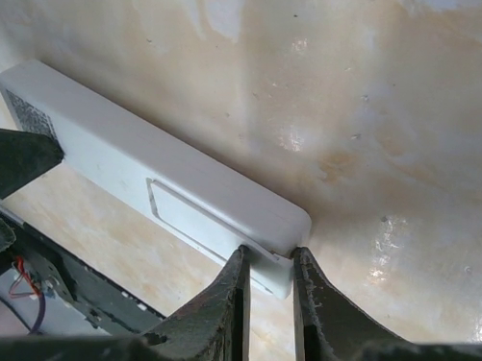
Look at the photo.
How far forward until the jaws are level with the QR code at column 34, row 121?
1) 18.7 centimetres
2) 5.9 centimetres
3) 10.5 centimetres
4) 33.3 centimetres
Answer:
2) 5.9 centimetres
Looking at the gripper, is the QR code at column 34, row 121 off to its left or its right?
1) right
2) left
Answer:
2) left
